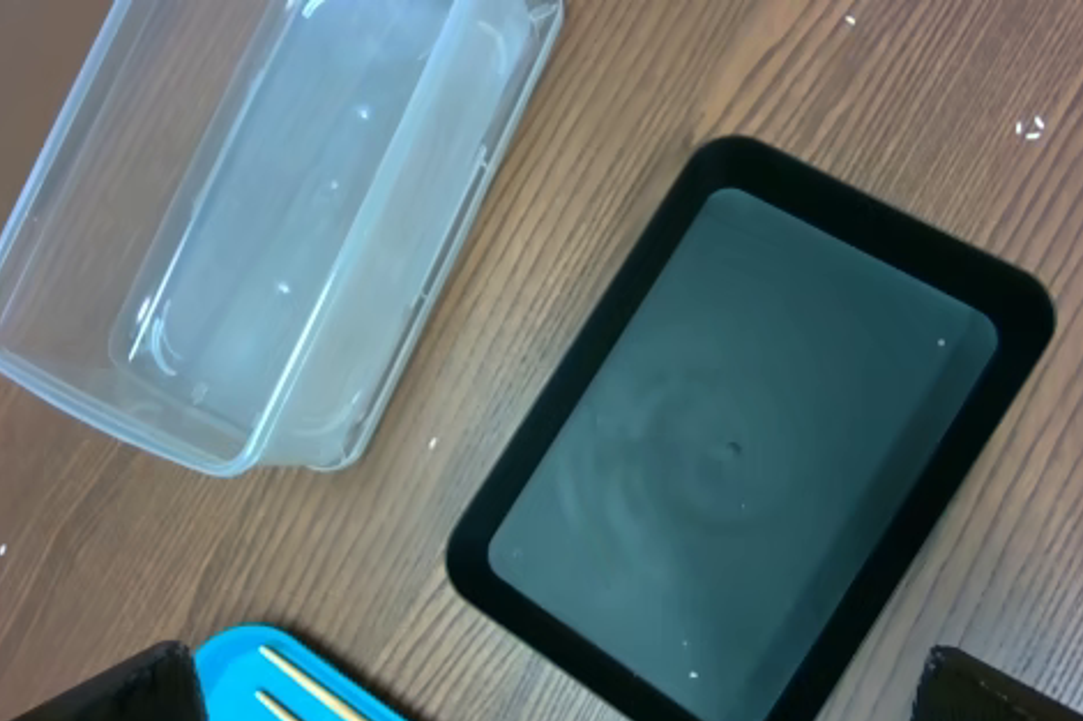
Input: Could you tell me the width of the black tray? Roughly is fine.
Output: I'd estimate 20cm.
